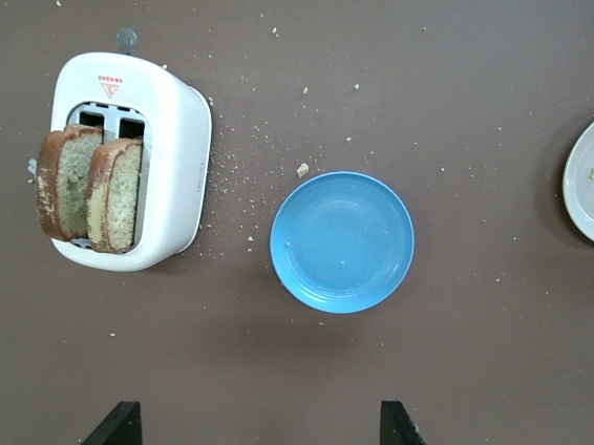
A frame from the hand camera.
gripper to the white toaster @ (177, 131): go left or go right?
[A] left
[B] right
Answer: [A]
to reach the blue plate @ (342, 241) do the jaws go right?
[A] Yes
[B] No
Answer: [A]
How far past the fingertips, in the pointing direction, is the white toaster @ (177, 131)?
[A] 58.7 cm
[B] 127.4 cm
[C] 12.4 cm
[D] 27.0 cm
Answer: [D]
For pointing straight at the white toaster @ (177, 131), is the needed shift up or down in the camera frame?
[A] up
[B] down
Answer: [A]
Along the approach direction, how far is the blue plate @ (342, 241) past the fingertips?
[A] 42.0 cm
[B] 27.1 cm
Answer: [A]
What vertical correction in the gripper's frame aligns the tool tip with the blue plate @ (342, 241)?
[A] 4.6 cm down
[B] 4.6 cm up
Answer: [B]
